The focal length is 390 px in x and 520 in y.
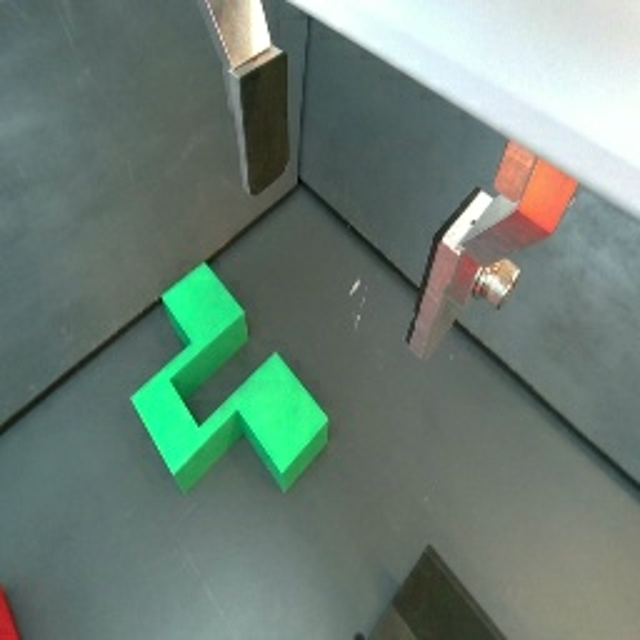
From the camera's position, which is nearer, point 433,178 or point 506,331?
point 506,331

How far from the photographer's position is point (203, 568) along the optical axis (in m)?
0.265

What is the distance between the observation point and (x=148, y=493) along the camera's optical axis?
28.8 centimetres

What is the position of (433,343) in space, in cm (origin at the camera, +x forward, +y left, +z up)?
(13.8, -4.3, -0.6)

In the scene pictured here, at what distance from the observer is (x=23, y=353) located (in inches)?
12.17

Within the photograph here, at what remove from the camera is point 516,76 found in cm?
6.3

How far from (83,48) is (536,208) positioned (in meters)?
0.362

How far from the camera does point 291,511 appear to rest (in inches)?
11.11

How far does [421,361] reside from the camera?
33.9 centimetres

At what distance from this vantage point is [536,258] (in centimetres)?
31.8

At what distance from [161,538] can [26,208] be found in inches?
8.64

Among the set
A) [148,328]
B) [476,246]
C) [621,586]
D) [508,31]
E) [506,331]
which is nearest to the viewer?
[508,31]

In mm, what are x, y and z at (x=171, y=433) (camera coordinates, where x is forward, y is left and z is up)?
(277, 100, -59)

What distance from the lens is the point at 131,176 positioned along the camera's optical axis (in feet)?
1.126

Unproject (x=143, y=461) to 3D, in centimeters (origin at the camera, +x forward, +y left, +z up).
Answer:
(29.9, 12.9, -8.0)

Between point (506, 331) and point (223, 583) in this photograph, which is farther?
point (506, 331)

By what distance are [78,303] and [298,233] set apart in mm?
208

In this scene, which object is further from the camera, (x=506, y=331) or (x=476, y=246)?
(x=506, y=331)

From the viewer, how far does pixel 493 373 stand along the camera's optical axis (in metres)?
0.334

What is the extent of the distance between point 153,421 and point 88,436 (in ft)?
0.229

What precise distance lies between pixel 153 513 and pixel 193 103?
0.273 metres

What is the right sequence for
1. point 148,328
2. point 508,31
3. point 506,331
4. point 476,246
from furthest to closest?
point 148,328
point 506,331
point 476,246
point 508,31

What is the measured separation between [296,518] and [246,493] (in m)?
0.039
